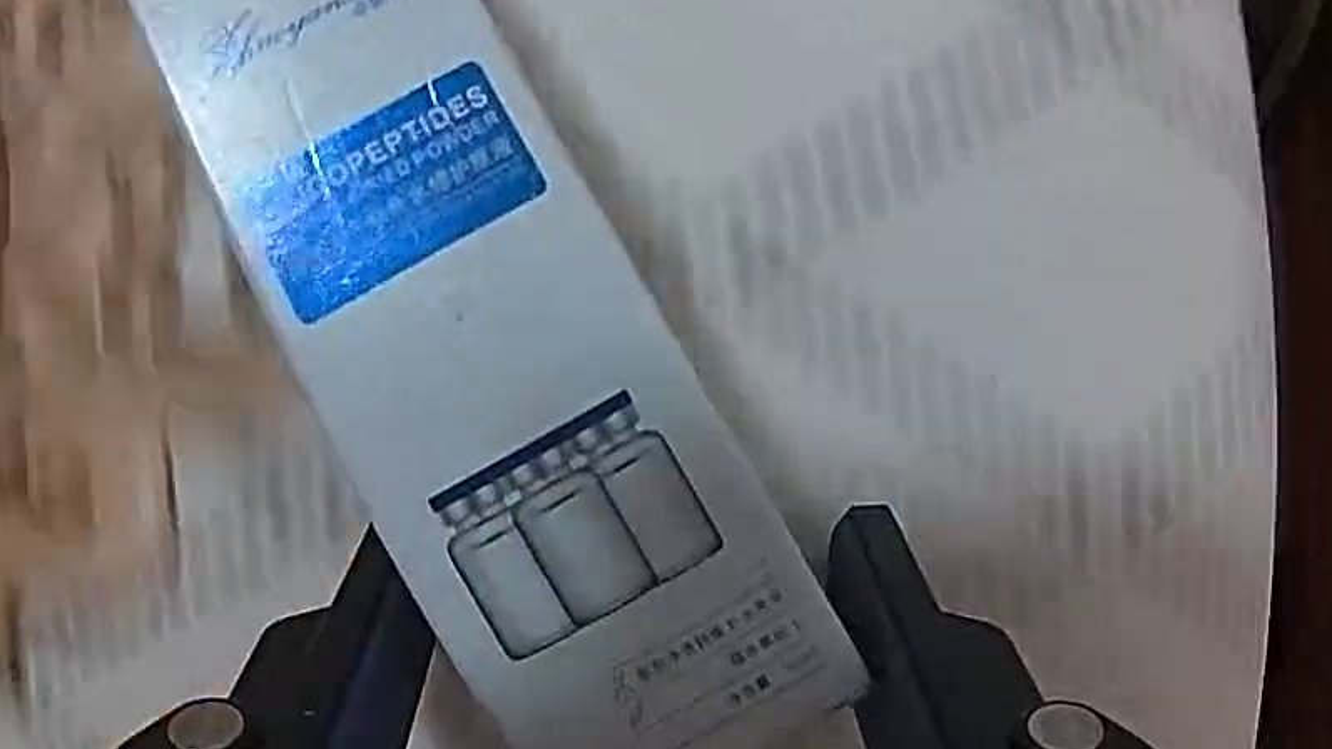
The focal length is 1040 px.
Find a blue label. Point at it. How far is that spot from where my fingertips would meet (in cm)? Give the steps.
Where the fingertips would meet: at (642, 556), depth ≈ 12.9 cm
Blue label: at (401, 191), depth ≈ 10.1 cm
Ahead = object depth - fingertip depth = 10.1 - 12.9 = -2.8 cm
Right of the fingertips ≈ -2.4 cm
Down from the fingertips ≈ -4.4 cm
Total distance = √(ahead² + right² + down²) = √((-2.8)² + (-2.4)² + (-4.4)²) = 5.7 cm
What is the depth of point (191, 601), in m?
0.13
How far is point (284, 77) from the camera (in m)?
0.10
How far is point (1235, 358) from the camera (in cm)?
12.8
